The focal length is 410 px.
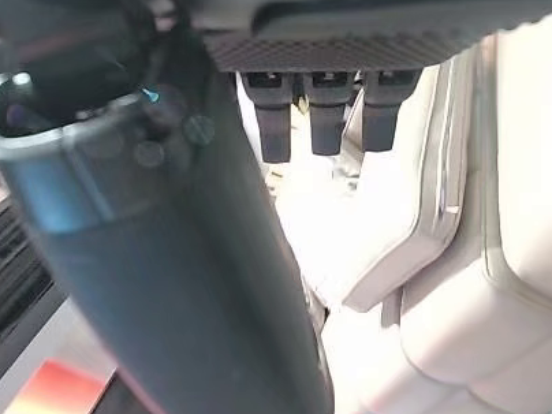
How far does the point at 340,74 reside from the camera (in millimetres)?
110

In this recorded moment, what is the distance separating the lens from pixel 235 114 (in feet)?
0.207

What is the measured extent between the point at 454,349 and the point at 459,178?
25.5 cm

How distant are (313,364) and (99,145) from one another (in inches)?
2.26

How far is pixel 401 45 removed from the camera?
0.224ft

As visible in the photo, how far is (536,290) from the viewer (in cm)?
51.2

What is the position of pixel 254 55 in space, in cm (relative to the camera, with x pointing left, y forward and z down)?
(0.4, 7.3, -2.8)

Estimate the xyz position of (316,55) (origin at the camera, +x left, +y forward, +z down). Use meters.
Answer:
(-0.007, 0.074, -0.028)

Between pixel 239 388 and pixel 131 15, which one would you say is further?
pixel 239 388

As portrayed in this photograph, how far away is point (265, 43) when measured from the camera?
0.223 ft

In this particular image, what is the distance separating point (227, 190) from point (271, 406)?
0.144ft

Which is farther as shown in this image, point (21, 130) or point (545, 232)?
point (545, 232)

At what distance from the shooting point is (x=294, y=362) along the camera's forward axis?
3.05 inches

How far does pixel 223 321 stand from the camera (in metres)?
0.067

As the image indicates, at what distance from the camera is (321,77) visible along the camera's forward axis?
0.368 feet

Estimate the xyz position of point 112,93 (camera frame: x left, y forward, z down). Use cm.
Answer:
(2.2, 5.6, -1.6)

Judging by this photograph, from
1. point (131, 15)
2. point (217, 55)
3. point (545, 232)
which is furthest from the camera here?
point (545, 232)

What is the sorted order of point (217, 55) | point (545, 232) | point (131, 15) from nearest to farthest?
point (131, 15) < point (217, 55) < point (545, 232)

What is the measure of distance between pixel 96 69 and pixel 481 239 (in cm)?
59.2

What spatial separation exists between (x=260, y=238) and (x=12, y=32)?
1.73 inches

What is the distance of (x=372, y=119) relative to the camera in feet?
0.451

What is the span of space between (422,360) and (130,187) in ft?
2.325

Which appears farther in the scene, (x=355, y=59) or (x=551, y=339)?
(x=551, y=339)
